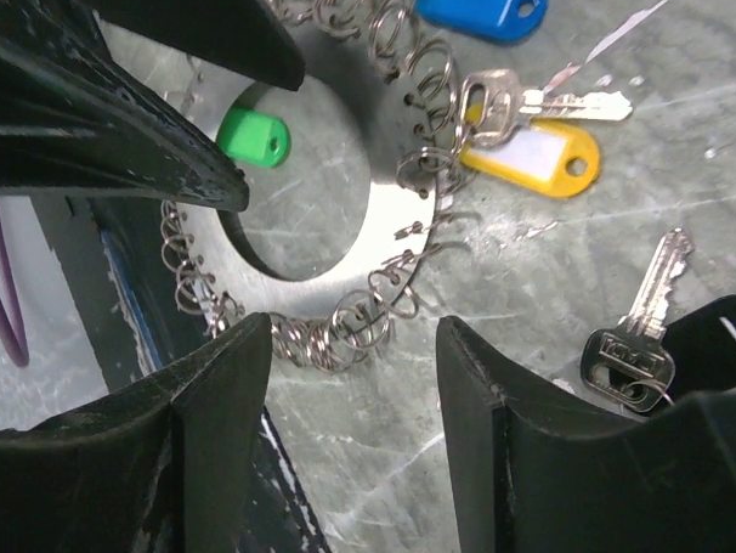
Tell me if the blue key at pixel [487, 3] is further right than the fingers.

yep

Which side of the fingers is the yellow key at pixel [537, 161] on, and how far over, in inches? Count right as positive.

2.2

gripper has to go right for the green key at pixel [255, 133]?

nope

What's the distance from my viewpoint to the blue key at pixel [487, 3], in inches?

6.7

